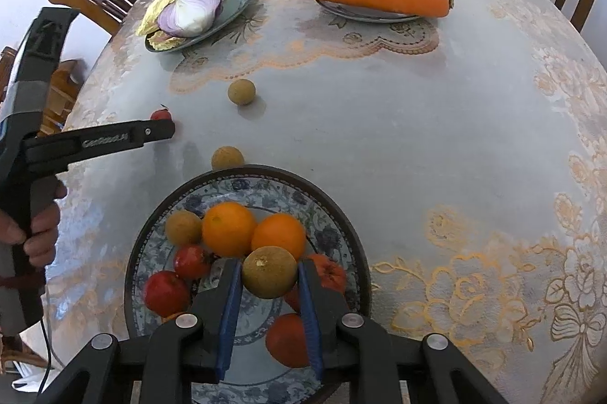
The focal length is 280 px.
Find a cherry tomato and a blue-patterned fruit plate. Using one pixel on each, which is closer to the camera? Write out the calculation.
Cherry tomato: at (193, 264), depth ≈ 17.7 cm
Blue-patterned fruit plate: at (259, 392), depth ≈ 14.5 cm
Depths: 14.5 < 17.7
Closer: blue-patterned fruit plate
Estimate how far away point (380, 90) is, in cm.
20.7
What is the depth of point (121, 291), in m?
0.217
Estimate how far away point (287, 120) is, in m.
0.225
